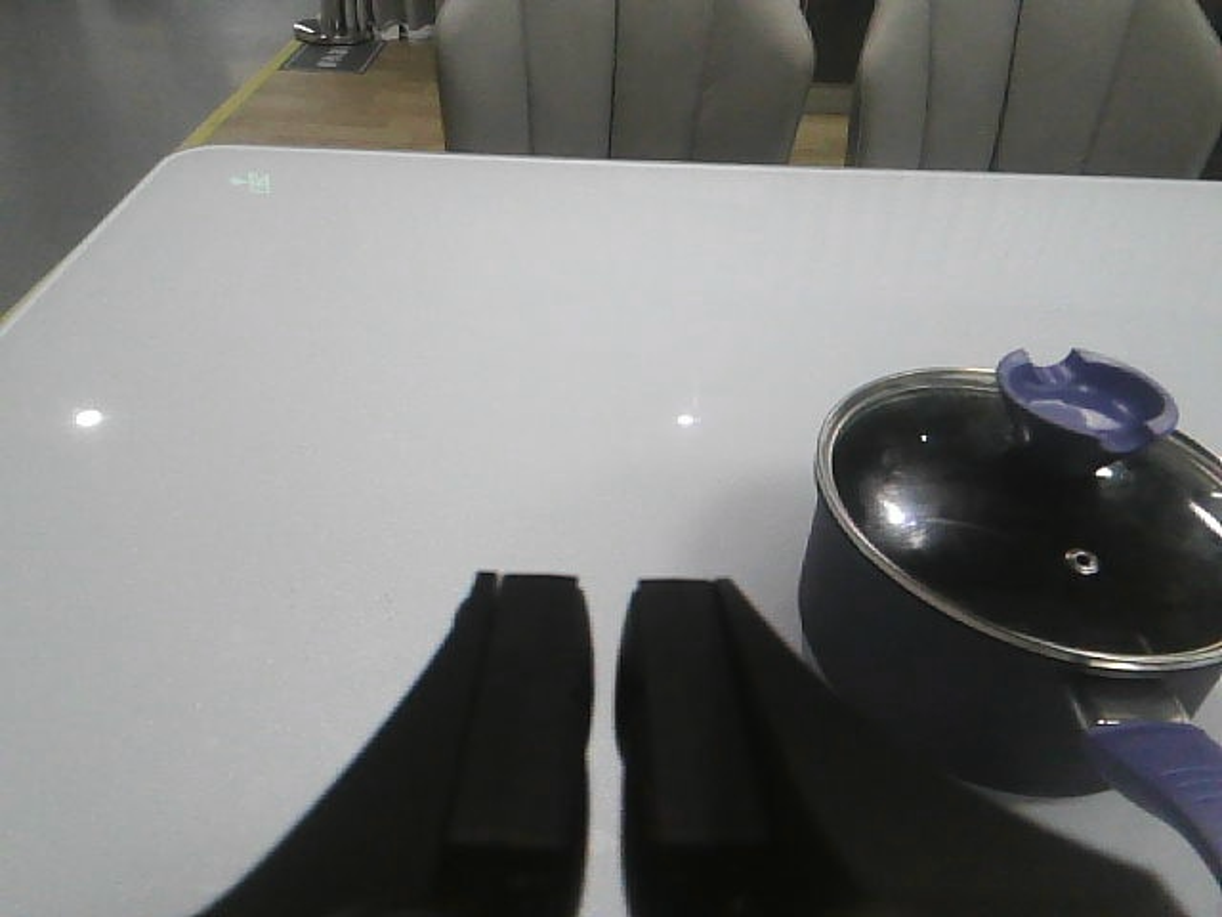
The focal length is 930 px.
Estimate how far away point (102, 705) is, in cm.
36.6
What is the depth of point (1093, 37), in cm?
118.7
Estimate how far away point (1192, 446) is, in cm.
38.4
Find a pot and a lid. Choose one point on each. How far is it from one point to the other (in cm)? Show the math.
Pot: pixel (1058, 644), depth ≈ 30.2 cm
Lid: pixel (1083, 562), depth ≈ 33.2 cm
Gap across the image ≈ 3.2 cm
Depth gap = 33.2 − 30.2 = 3.0 cm
Straight-line distance = √(gap across the image² + depth gap²) = √(3.2² + 3.0²) = 4.4 cm
